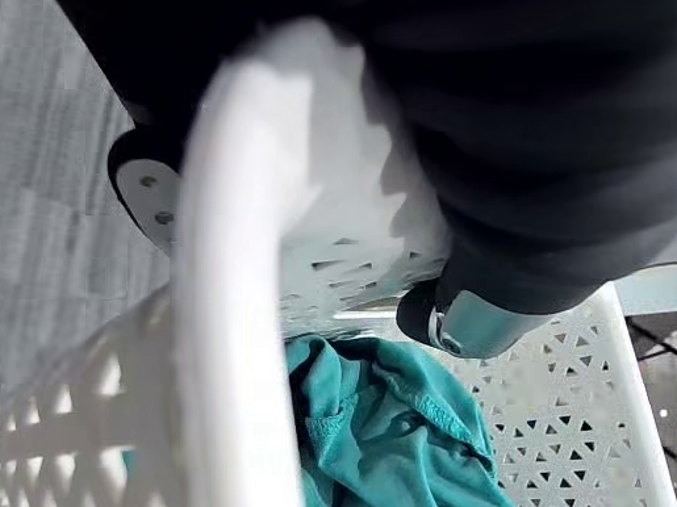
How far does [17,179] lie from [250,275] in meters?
0.819

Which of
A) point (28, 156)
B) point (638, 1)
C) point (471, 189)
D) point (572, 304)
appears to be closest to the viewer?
point (638, 1)

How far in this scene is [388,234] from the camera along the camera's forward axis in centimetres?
8.0

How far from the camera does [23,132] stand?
2.292 ft

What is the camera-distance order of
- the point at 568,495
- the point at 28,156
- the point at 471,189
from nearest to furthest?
the point at 471,189
the point at 568,495
the point at 28,156

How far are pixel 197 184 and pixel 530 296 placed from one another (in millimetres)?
66

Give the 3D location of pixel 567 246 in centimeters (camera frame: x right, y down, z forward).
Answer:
(3.7, -0.1, 6.4)

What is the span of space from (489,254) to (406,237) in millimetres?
17

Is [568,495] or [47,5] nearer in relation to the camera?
[568,495]

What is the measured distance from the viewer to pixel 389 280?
105mm

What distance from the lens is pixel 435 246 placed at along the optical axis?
0.087 meters

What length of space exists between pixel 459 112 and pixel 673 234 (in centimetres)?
4.3

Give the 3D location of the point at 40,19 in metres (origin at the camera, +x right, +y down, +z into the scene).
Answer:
(-0.536, -0.418, 0.762)

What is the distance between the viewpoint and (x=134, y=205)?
97 mm

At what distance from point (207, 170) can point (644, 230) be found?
65mm

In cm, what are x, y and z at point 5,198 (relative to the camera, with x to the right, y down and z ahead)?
(-53.0, -8.5, 65.3)

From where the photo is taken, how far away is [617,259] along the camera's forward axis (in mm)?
66

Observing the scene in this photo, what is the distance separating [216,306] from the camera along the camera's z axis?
0.048m

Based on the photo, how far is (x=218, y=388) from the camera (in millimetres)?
47

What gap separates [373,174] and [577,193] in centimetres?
3.0

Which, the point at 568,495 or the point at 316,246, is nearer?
the point at 316,246

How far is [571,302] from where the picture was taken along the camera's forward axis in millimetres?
83

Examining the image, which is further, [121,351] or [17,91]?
[17,91]
